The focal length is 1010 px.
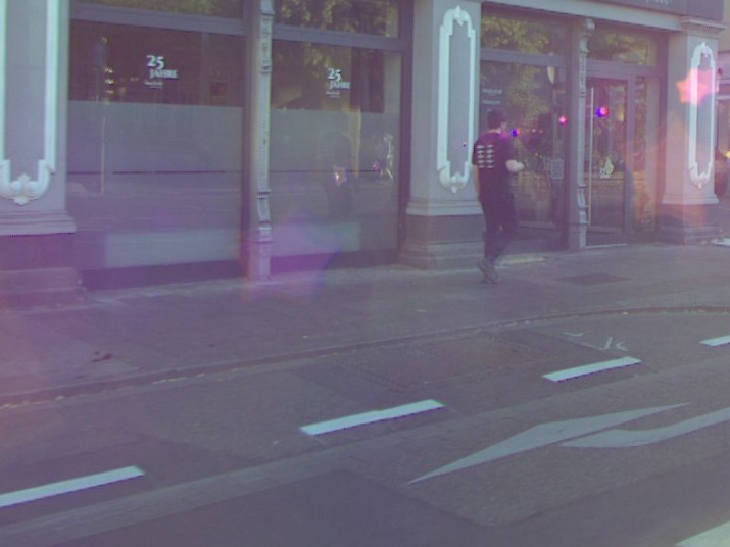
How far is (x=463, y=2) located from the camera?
37.2ft

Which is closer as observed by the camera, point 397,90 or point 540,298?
point 540,298

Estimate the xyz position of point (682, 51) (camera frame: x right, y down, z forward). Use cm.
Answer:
(463, -309, 1432)

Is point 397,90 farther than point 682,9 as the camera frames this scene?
No

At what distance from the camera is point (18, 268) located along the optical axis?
848cm

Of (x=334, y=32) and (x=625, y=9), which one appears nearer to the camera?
(x=334, y=32)

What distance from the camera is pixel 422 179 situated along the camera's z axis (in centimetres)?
1146

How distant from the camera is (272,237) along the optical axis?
10.1 m

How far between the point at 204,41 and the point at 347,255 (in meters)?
6.00

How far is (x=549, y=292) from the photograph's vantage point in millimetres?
9895

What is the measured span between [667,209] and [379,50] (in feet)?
18.0

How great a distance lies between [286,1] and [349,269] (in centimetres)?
341

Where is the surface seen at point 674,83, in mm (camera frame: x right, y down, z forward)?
(4542, -2667, 14461)

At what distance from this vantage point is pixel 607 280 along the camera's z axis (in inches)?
424

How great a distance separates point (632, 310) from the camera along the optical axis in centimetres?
921

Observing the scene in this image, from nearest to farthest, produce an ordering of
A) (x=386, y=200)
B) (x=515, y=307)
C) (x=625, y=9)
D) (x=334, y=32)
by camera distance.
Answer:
(x=515, y=307) → (x=334, y=32) → (x=386, y=200) → (x=625, y=9)

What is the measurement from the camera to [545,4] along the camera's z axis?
1235 cm

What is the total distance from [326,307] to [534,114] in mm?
10959

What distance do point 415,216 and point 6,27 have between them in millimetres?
4990

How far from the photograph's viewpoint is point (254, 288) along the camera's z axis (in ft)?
31.3

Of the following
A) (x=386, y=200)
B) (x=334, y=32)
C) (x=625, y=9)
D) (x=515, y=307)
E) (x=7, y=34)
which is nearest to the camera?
(x=7, y=34)

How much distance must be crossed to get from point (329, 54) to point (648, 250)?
487 centimetres

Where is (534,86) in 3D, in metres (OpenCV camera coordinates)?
(3.17, -3.36, 18.59)
